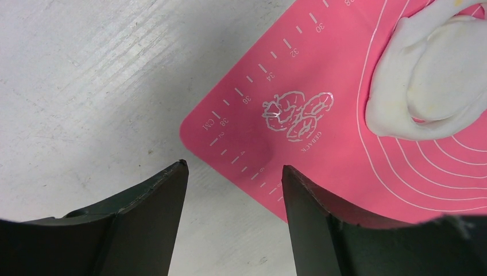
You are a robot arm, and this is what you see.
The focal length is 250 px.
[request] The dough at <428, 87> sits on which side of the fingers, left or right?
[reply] right
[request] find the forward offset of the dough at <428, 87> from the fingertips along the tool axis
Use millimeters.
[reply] 42
